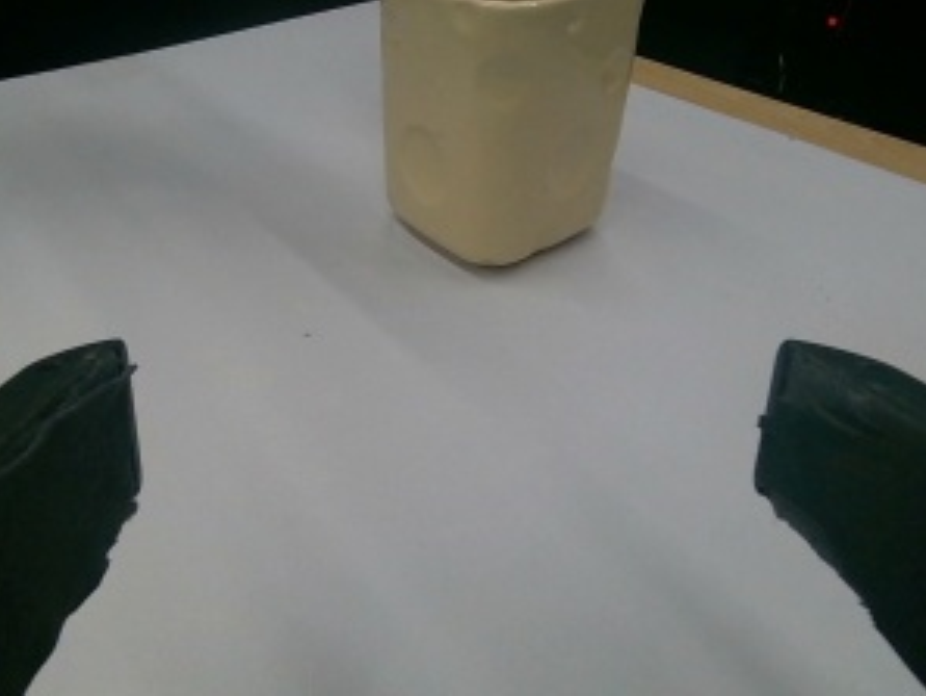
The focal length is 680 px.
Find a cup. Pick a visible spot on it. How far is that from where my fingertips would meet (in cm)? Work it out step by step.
Where the fingertips would meet: pixel (441, 373), depth ≈ 11.2 cm
Cup: pixel (506, 67), depth ≈ 23.2 cm
Ahead = object depth - fingertip depth = 23.2 - 11.2 = 12.0 cm
Right of the fingertips ≈ 3.2 cm
Down from the fingertips ≈ -9.6 cm
Total distance = √(ahead² + right² + down²) = √(12.0² + 3.2² + (-9.6)²) = 15.7 cm
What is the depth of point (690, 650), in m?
0.164
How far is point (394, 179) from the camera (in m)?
0.303
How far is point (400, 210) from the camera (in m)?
0.311
